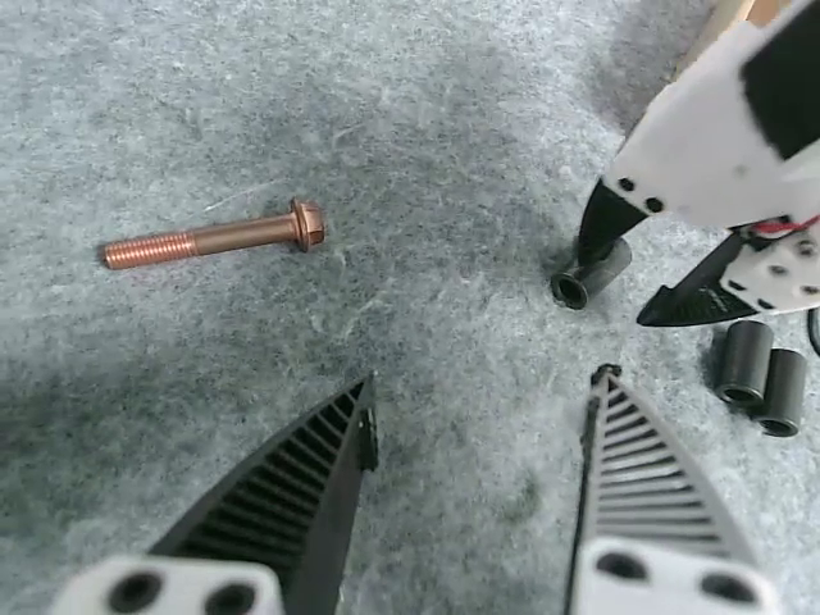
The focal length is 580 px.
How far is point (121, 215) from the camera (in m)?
0.208
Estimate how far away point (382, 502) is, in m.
0.195
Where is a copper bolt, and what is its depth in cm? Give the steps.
Location: (303, 227)
Edges: (109, 243), (322, 222)
Apparent size = √((322 − 109)² + (243 − 222)²) = 214 px
Real size ≈ 7.3 cm
Depth = focal length × real size ÷ apparent size = 580 × 7.3 ÷ 214 = 19.8 cm
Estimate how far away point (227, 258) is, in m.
0.213
